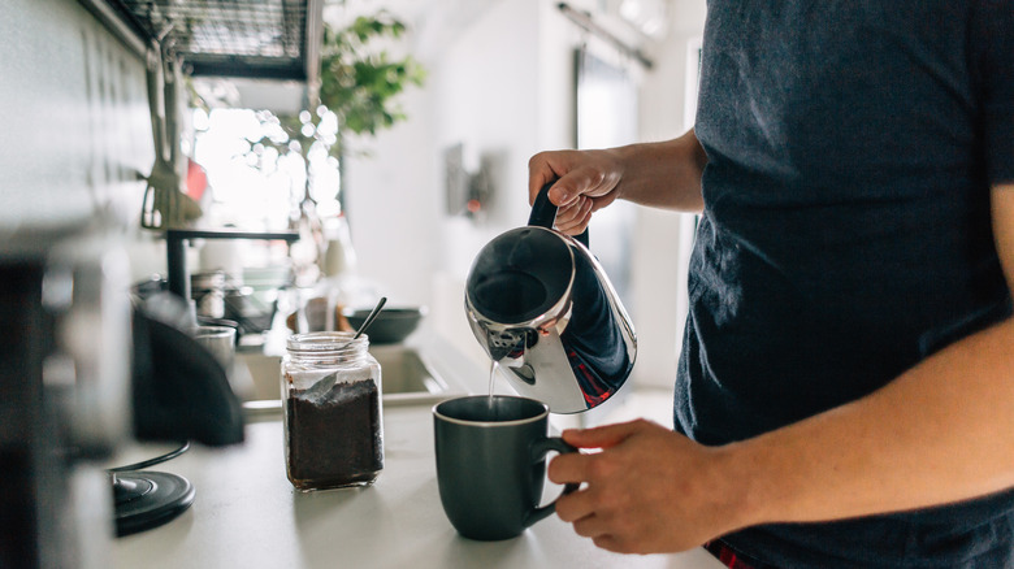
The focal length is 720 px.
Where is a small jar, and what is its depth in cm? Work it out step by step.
Location: (332, 411)
Edge pixels: (326, 331), (336, 487)
Size in the image = sqrt((336 - 326)^2 + (487 - 331)^2) = 156 px
Real size: about 14.2 cm
Distance = focal length * real size / size in the image = 720 * 14.2 / 156 = 65.5 cm
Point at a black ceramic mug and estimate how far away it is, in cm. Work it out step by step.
Location: (494, 464)
Edge pixels: (489, 396), (498, 538)
Size in the image = sqrt((498 - 489)^2 + (538 - 396)^2) = 142 px
Real size: about 10.7 cm
Distance = focal length * real size / size in the image = 720 * 10.7 / 142 = 54.3 cm
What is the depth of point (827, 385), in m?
0.636
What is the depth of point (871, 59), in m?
0.590
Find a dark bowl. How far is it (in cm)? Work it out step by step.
Location: (388, 324)
Edge pixels: (350, 324), (425, 315)
Size in the image = sqrt((425 - 350)^2 + (324 - 315)^2) = 76 px
Real size: about 13.7 cm
Distance = focal length * real size / size in the image = 720 * 13.7 / 76 = 129.8 cm
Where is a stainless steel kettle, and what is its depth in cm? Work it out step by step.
Location: (549, 313)
Edge pixels: (507, 233), (596, 404)
Size in the image = sqrt((596 - 507)^2 + (404 - 233)^2) = 193 px
Real size: about 15.8 cm
Distance = focal length * real size / size in the image = 720 * 15.8 / 193 = 58.9 cm
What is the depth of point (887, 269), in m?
0.601
